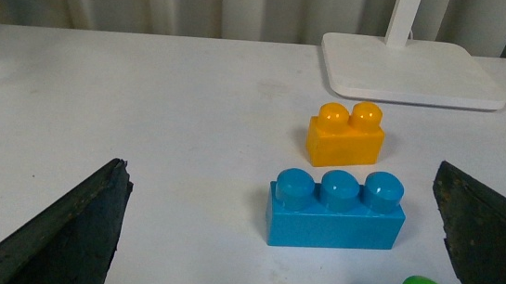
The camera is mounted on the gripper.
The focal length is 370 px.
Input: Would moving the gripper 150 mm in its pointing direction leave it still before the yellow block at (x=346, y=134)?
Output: yes
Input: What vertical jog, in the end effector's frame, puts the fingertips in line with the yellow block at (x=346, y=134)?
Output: down by 127 mm
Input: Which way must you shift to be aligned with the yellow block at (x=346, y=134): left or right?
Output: right
